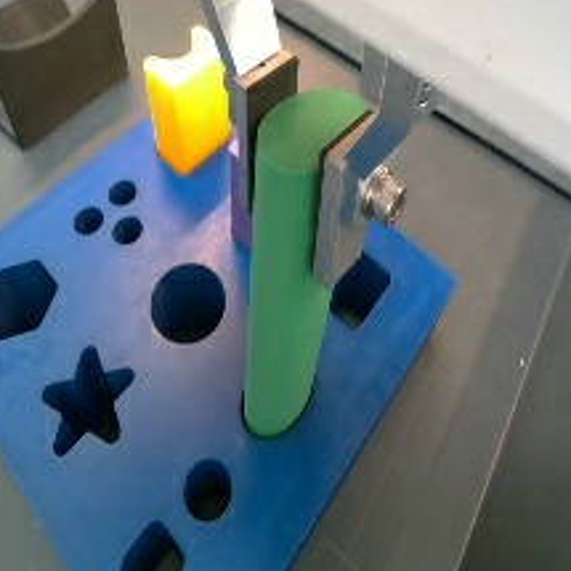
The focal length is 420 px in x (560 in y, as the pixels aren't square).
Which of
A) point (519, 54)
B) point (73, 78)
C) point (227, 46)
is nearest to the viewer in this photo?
point (519, 54)

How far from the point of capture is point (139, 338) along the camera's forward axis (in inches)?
8.88

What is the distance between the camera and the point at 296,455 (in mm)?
202

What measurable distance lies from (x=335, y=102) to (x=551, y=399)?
0.209 m

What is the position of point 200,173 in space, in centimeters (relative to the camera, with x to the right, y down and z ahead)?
(-5.9, -5.8, 28.7)

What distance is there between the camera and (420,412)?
0.893 feet

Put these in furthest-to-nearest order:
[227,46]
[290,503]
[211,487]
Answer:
[211,487] > [290,503] > [227,46]

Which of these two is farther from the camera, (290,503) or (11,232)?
(11,232)

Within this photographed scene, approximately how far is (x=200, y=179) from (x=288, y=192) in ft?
0.580

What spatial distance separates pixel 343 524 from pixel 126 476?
4.85 inches

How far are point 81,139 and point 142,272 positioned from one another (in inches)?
7.27

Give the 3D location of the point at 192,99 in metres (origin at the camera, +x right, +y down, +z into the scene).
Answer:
(-0.059, -0.088, 0.263)

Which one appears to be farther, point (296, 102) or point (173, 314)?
point (173, 314)

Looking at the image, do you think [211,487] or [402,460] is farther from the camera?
[402,460]

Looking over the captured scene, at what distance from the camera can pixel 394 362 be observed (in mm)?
232

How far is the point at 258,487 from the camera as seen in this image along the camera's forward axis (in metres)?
0.194

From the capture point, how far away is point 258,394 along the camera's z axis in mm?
188

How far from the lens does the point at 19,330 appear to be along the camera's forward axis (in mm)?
261

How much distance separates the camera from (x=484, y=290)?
0.323 metres

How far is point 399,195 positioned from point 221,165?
0.657 ft

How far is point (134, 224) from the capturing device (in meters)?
0.268

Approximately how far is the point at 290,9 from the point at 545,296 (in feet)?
1.122

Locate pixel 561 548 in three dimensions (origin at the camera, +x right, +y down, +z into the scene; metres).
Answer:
(0.123, 0.088, 0.184)
